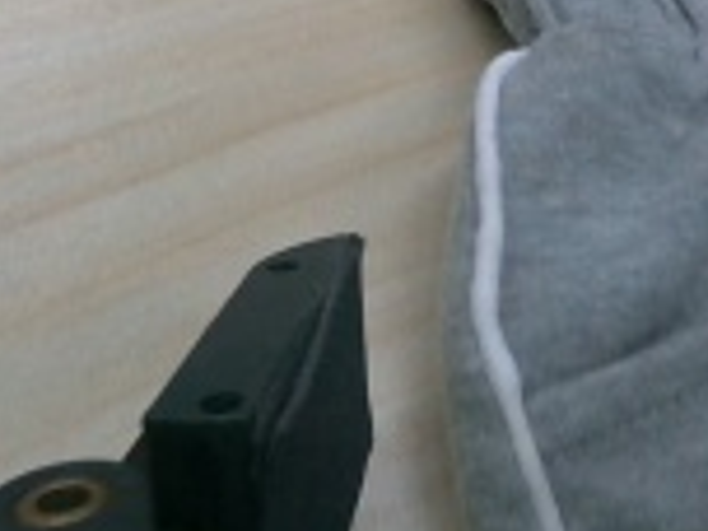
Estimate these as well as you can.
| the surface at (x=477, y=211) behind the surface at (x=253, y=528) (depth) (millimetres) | 56 |
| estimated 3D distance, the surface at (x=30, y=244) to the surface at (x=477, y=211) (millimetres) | 60 |
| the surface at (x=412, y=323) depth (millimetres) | 132 |
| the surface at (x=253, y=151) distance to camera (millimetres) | 154 |
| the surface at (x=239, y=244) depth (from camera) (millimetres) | 146 |
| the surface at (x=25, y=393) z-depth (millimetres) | 133 |
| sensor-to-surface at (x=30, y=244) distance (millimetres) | 144 |
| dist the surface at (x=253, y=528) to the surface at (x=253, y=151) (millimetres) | 89 |
